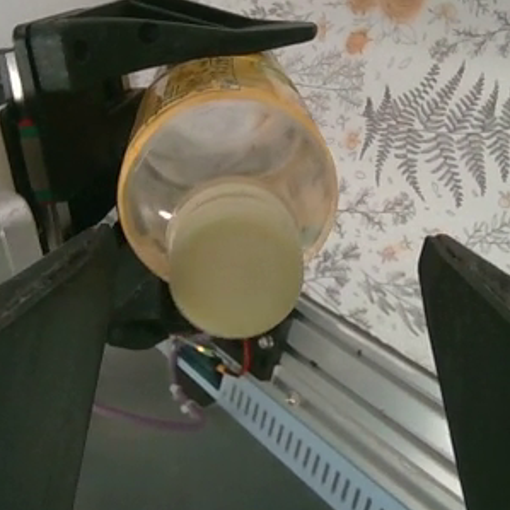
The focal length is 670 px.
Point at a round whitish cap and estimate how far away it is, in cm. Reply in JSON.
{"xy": [234, 246], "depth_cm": 14.4}
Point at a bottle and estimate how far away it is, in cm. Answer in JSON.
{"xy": [227, 195], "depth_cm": 15.2}
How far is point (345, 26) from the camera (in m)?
0.560
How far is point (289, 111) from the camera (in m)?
0.185
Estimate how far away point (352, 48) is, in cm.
55.1
